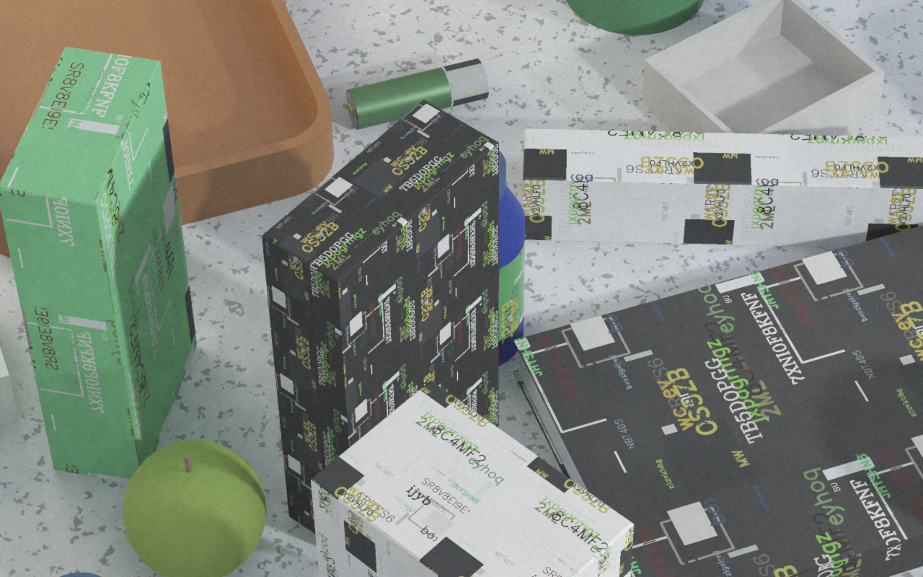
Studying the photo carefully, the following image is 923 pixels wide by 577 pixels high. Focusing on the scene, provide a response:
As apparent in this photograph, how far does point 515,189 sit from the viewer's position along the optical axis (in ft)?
4.220

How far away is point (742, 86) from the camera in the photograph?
1.330 meters

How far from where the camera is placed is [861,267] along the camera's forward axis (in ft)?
3.994

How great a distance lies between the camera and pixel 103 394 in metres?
1.120

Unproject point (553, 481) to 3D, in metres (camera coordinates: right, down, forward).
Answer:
(0.034, 0.072, 0.968)

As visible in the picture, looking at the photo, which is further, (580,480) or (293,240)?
(580,480)

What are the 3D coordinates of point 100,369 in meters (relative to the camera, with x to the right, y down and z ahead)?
(-0.154, 0.035, 1.107)

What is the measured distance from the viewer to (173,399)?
1193 millimetres

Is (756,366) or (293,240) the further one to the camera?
(756,366)

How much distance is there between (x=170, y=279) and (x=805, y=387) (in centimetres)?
28.9

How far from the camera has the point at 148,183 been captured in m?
1.096

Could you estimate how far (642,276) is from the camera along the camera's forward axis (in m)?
1.246

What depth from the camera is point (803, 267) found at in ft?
3.996

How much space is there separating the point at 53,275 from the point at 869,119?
1.500ft

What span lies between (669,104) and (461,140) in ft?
0.908

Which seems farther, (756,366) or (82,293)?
(756,366)

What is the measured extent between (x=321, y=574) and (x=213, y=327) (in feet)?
0.791
